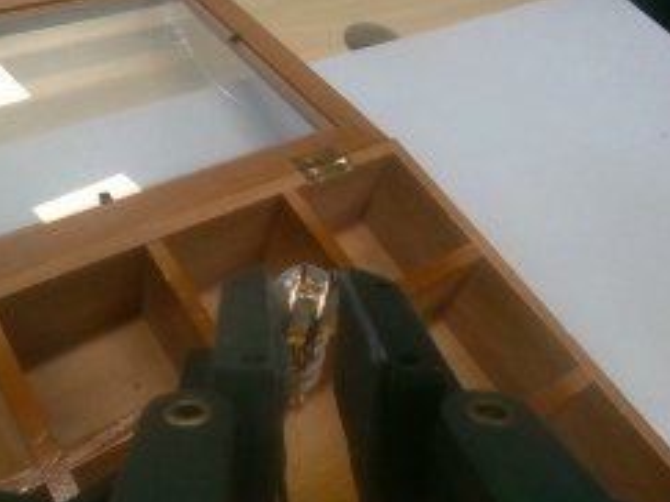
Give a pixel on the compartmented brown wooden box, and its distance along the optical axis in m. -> (81, 351), 0.232 meters
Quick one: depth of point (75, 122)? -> ~0.296 meters
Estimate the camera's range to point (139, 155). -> ~0.298 meters
